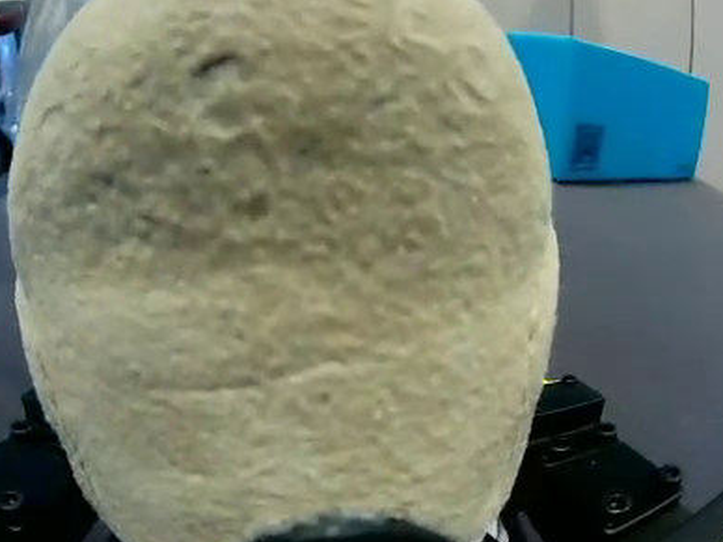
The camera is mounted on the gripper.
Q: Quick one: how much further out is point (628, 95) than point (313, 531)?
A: 0.268 metres.
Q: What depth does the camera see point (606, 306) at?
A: 0.187 metres.
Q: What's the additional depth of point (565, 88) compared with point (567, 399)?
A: 0.228 metres.
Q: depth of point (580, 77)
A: 0.292 metres.
